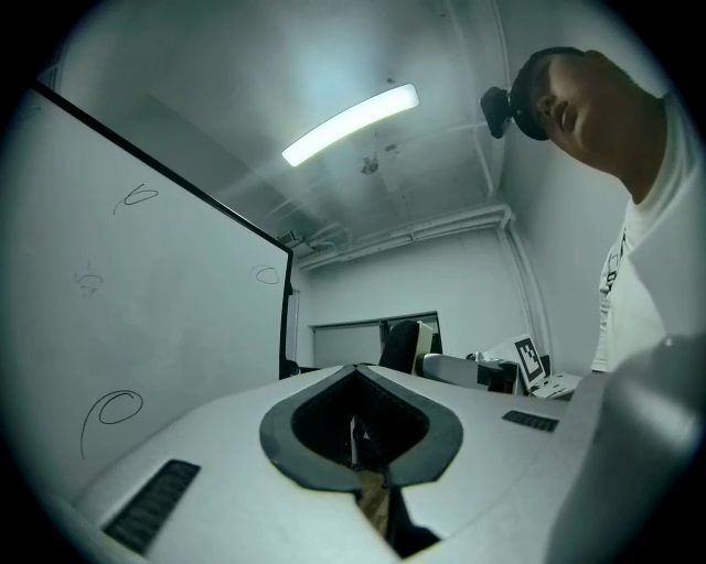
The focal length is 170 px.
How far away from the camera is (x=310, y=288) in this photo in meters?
3.322

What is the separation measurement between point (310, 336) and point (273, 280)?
292.2 centimetres

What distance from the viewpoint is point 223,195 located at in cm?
171.4

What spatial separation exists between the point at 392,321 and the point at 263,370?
2.295m

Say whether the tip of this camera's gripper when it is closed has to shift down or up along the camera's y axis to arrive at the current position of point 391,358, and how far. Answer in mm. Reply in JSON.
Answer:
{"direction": "down", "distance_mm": 21}

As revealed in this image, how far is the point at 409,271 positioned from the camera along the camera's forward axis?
2.500 meters

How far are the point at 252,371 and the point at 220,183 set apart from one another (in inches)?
98.40

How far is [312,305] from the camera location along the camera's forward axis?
3.240 m

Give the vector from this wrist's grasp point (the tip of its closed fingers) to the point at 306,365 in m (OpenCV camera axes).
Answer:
(-0.900, 1.511, 2.747)

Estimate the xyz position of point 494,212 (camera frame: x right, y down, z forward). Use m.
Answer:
(1.872, -0.930, 1.729)

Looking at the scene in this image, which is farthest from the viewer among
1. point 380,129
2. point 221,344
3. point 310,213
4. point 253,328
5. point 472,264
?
point 310,213

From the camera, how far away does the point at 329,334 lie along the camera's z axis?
296.3 cm

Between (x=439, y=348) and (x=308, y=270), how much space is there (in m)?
2.730

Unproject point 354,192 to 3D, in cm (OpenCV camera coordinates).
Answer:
(1.0, -123.4, 212.5)

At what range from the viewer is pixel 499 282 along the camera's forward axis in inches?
72.54

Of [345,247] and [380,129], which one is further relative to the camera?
[345,247]

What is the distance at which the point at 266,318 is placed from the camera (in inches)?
16.39

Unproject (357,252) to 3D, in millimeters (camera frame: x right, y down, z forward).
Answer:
(66, -472, 2678)

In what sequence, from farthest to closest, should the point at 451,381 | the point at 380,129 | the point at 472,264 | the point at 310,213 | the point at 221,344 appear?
1. the point at 310,213
2. the point at 472,264
3. the point at 380,129
4. the point at 221,344
5. the point at 451,381

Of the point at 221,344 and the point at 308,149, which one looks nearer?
the point at 221,344

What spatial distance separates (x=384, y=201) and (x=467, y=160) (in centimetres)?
123.1

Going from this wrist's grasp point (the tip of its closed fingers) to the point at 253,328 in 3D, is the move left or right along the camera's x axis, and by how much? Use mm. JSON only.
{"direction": "left", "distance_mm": 260}

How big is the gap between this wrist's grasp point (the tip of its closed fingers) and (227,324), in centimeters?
35.7

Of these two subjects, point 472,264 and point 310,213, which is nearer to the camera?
point 472,264

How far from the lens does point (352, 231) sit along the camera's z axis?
8.621 feet

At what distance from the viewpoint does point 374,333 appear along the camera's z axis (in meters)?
2.585

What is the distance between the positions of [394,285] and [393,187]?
1.434m
